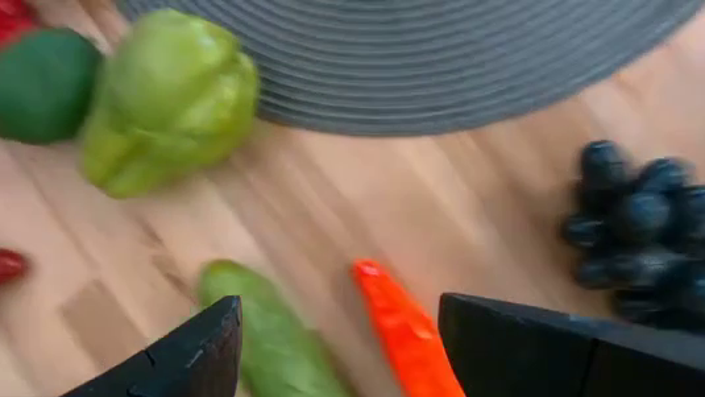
Moving from the cucumber at pixel <285, 373> to the orange chilli at pixel <421, 359>, does the horizontal pixel coordinate increase? Yes.
From the camera's viewpoint, should the cucumber at pixel <285, 373> be moved left or right to close the sideways gap to the orange chilli at pixel <421, 359>? Right.
